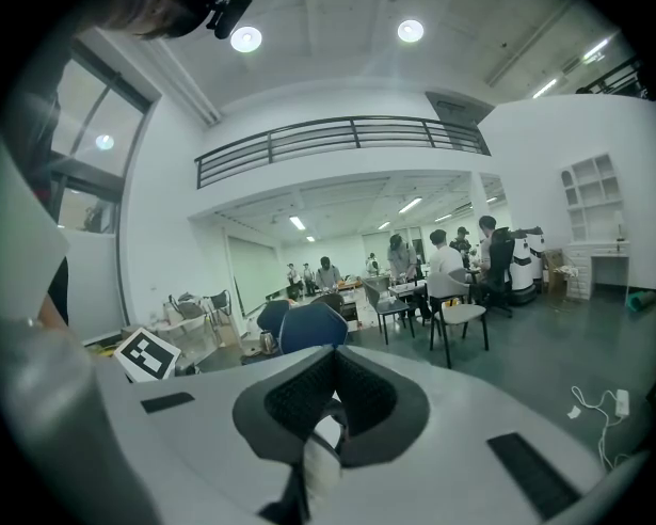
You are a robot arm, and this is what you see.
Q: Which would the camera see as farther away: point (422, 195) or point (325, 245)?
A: point (325, 245)
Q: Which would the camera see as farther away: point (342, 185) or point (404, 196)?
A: point (404, 196)
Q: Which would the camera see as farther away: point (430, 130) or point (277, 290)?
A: point (277, 290)
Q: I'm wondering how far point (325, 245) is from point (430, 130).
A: 20.3 feet
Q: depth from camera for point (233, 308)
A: 12.0 feet
